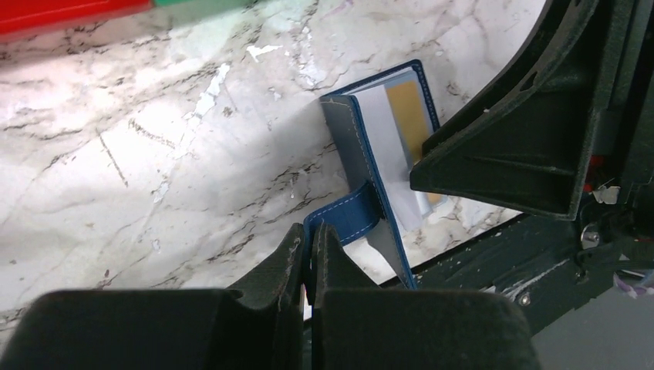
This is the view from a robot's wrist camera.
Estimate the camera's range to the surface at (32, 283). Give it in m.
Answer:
0.167 m
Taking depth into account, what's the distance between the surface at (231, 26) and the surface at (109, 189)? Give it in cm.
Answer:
11.0 cm
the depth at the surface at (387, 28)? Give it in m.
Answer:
0.223 m
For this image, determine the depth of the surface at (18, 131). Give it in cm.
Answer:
15.7 cm
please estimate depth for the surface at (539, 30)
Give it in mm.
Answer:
169 mm
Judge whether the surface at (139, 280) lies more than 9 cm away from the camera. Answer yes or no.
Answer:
Yes
